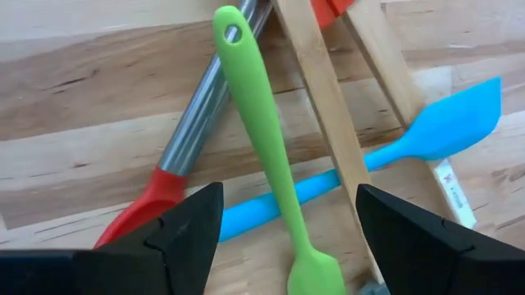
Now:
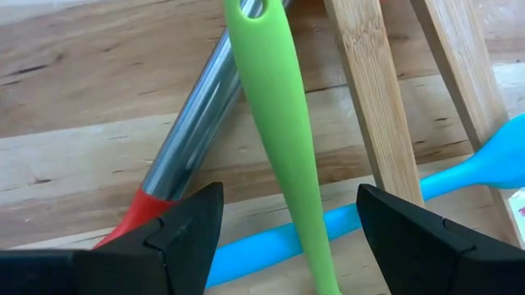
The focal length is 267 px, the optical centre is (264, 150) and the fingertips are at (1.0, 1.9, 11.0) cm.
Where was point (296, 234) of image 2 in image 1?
[276, 201]
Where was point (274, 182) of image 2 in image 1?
[257, 162]
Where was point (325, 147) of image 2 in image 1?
[296, 133]
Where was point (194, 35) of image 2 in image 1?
[194, 53]
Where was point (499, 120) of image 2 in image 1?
[419, 109]
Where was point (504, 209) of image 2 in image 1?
[433, 178]
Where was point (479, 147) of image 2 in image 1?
[407, 129]
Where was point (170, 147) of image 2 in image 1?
[178, 137]
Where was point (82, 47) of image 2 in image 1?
[111, 64]
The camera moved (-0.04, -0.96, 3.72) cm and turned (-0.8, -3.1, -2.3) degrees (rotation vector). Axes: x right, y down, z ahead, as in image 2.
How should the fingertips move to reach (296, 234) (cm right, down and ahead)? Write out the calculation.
Match in image 1: (276, 201)
Lens distortion: small
Corrected for the turn = (276, 201) rotated by (0.8, 3.1, 2.3) degrees = (288, 198)
Shift in y = 198 − 234 = -36 px
Pixels from centre = 198 − 150 = 48 px
Depth = (focal length × move down − pixels from centre × move ahead) / shift = (267 × (-0.96) − 48 × 3.72) / (-36) = (-256.32 − 178.56) / (-36) = -434.88 / (-36) = 12.1 cm
Right of the camera = (x − centre x) × depth / focal length = (296 − 264) × 12.1 / 267 = 1.5 cm
Down from the camera = (y − centre y) × depth / focal length = (234 − 150) × 12.1 / 267 = 3.8 cm
From the fingertips = (right, down, depth) − fingertips = (1.5, 3.8, 12.1) − (1.0, 1.9, 11.0) = (0.5, 1.9, 1.1) cm
Between the fingers? no
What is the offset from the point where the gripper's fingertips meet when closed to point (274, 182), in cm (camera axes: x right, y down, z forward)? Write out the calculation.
Match in image 1: (257, 162)
Lens distortion: small
Corrected for the turn = (257, 162) rotated by (0.8, 3.1, 2.3) degrees = (271, 158)
Shift in y = 158 − 182 = -24 px
Pixels from centre = 158 − 150 = 8 px
Depth = (focal length × move down − pixels from centre × move ahead) / shift = (267 × (-0.96) − 8 × 3.72) / (-24) = (-256.32 − 29.76) / (-24) = -286.08 / (-24) = 11.9 cm
Right of the camera = (x − centre x) × depth / focal length = (274 − 264) × 11.9 / 267 = 0.4 cm
Down from the camera = (y − centre y) × depth / focal length = (182 − 150) × 11.9 / 267 = 1.4 cm
From the fingertips = (right, down, depth) − fingertips = (0.4, 1.4, 11.9) − (1.0, 1.9, 11.0) = (-0.6, -0.5, 0.9) cm
Between the fingers? maybe
